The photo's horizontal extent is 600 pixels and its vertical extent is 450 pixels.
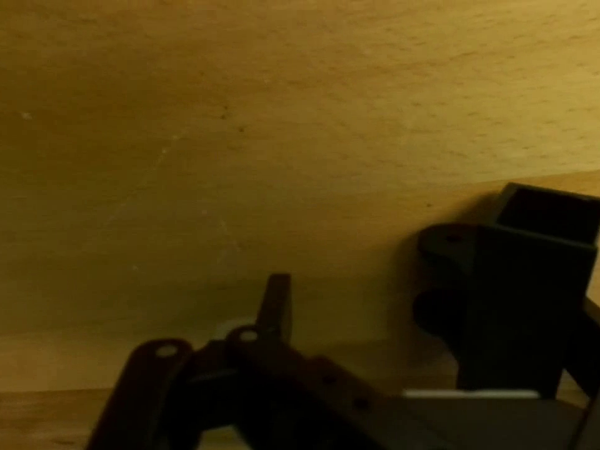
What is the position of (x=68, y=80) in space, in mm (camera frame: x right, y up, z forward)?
(-83, 52, 172)

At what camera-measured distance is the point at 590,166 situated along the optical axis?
15.7 centimetres

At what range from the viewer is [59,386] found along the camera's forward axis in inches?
10.05

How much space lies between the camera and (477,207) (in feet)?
0.56

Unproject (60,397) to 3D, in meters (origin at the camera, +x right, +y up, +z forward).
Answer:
(-0.131, -0.095, 0.260)

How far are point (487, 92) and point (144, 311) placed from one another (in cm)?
17.6

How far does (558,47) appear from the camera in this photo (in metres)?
0.14

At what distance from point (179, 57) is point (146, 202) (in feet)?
0.20

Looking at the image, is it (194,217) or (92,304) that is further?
(92,304)

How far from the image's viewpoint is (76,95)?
174 mm

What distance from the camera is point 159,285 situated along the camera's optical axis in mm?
213

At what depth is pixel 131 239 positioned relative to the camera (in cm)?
20.2

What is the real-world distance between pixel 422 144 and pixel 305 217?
0.05m

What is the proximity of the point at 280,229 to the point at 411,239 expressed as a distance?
0.05m

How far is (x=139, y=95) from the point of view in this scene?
0.17m

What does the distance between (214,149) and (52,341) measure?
0.14 m

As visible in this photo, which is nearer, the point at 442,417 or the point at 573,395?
the point at 442,417

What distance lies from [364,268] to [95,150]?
0.12 meters

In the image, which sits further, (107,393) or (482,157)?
(107,393)

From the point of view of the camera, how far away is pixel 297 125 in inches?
6.56

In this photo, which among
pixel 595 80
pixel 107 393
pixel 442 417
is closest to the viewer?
pixel 442 417

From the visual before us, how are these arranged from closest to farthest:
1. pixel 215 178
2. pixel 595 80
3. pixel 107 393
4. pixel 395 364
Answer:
pixel 595 80 < pixel 215 178 < pixel 395 364 < pixel 107 393

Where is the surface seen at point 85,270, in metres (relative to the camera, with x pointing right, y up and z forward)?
(-0.097, -0.021, 0.214)
